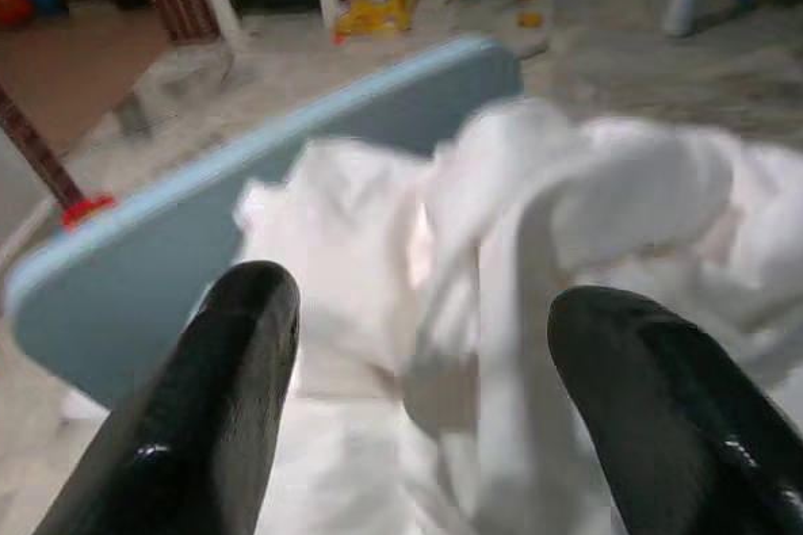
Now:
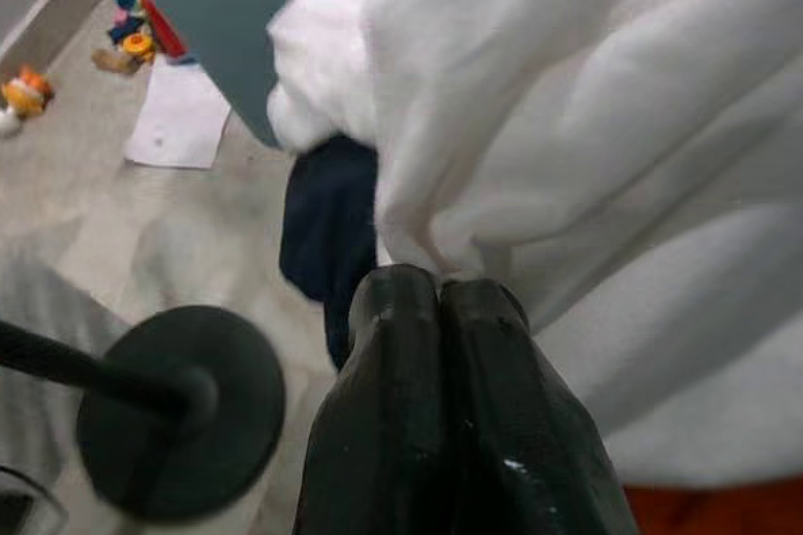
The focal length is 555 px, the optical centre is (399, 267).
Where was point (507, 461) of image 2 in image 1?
on the gripper
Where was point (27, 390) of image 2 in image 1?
out of view
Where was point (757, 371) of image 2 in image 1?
out of view
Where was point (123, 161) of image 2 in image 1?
[61, 422]
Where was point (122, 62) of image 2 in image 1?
hidden
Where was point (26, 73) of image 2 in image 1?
out of view
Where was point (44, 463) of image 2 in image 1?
out of view
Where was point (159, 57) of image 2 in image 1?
hidden
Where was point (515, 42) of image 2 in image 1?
out of view
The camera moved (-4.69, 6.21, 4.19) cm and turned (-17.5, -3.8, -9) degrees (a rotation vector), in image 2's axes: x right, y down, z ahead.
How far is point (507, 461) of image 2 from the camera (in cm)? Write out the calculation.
In image 1: it moves with the camera, so can't triangulate
Depth by eye ≈ 5.8 cm
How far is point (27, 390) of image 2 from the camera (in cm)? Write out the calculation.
In image 1: out of view, so can't triangulate
Depth by eye ≈ 86.0 cm
